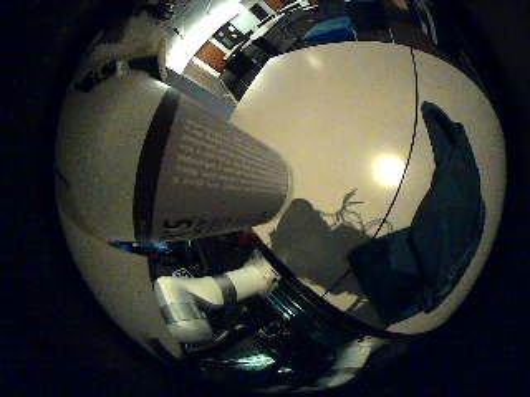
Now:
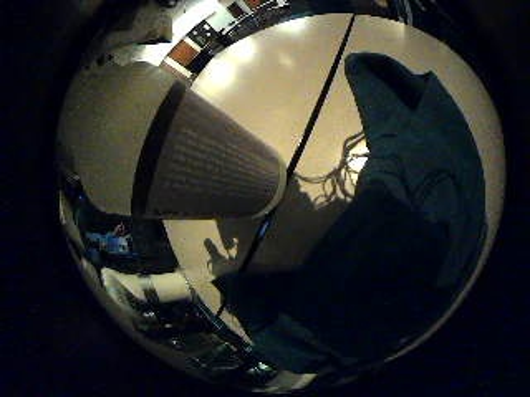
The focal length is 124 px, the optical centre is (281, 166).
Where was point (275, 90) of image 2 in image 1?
[382, 118]
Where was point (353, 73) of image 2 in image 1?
[426, 119]
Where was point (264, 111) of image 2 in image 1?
[379, 133]
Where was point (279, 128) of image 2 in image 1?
[393, 147]
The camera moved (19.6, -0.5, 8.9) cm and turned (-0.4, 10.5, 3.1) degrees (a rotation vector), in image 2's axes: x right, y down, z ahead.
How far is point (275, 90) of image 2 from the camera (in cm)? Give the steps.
Match in image 1: (382, 118)
Lens distortion: too large to triangulate
Estimated depth ≈ 17.8 cm
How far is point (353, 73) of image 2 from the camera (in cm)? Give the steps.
Match in image 1: (426, 119)
Lens distortion: too large to triangulate
Estimated depth ≈ 12.3 cm
